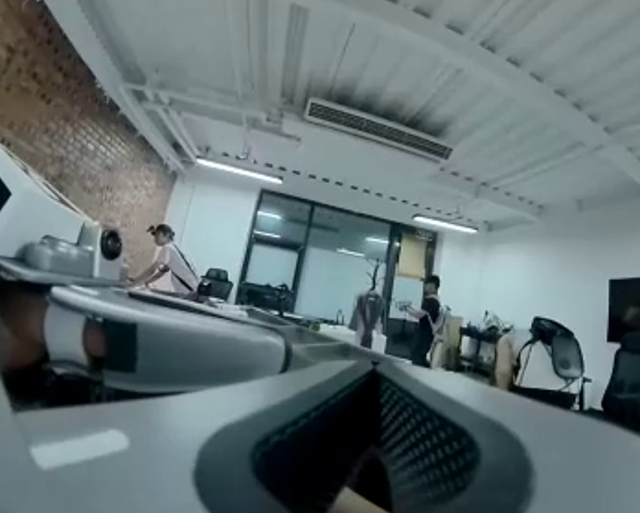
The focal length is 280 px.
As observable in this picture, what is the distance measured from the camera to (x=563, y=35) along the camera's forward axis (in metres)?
1.09

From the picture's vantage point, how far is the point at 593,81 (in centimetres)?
128.1

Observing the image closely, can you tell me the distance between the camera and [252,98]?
275.0 cm

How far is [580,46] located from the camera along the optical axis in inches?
42.97

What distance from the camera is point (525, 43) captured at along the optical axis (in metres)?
1.30

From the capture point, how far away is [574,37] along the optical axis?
3.464 feet

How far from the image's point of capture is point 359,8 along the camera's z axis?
134.8cm

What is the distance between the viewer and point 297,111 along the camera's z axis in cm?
277.1

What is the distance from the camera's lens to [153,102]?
289.7cm
